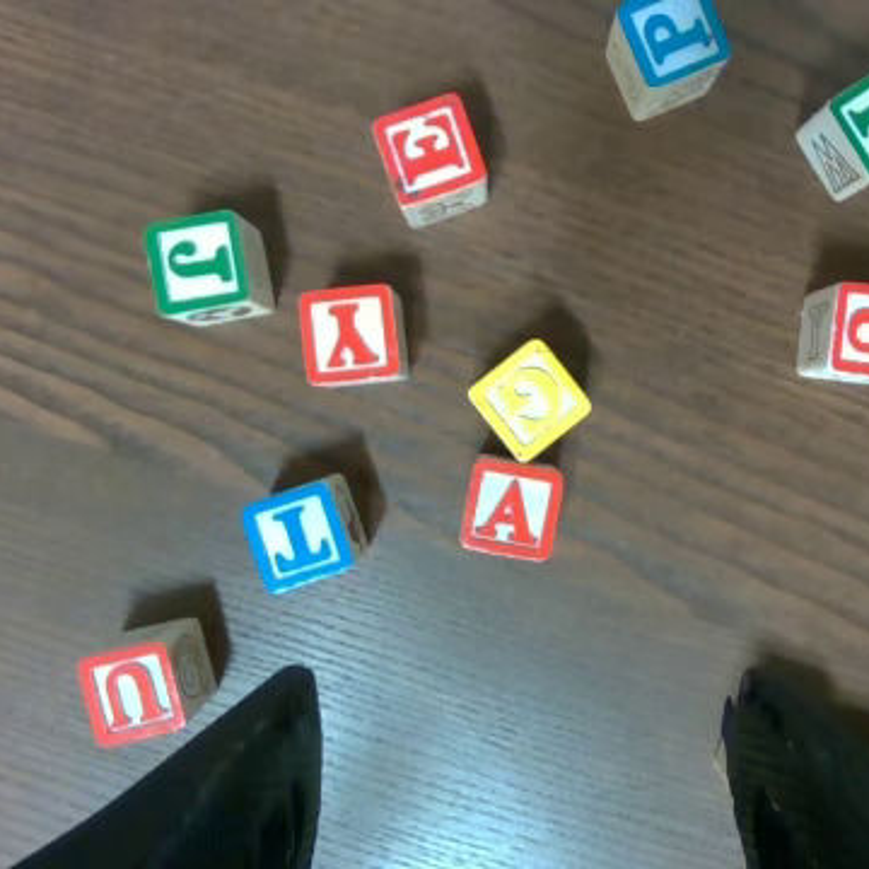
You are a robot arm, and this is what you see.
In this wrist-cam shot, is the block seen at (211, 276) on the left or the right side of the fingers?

Left

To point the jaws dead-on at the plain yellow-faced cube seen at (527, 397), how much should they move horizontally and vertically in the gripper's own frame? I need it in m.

0.003m right, then 0.029m down

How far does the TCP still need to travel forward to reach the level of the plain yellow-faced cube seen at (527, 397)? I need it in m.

0.165m

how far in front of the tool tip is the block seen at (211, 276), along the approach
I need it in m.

0.178m

